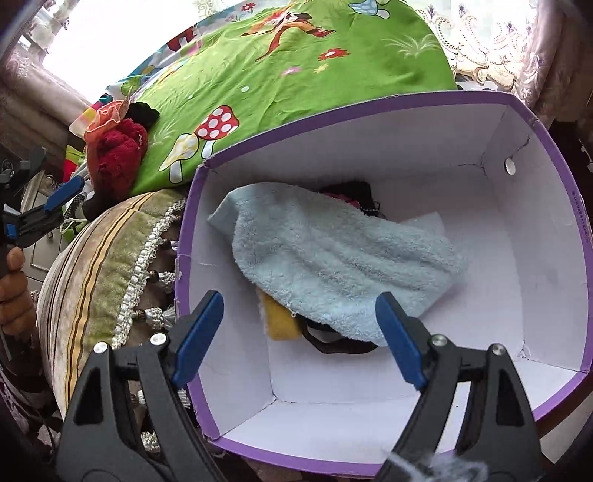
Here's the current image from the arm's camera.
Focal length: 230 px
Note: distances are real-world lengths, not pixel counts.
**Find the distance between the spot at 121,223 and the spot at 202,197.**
8.7 cm

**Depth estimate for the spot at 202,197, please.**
18.9 cm

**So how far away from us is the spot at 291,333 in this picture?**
18.0 cm

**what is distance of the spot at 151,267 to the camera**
16.0 cm

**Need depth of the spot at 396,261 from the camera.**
17.9 cm

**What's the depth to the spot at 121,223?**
16.5 cm

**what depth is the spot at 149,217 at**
18.5 cm

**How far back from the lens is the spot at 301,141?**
17.9 cm

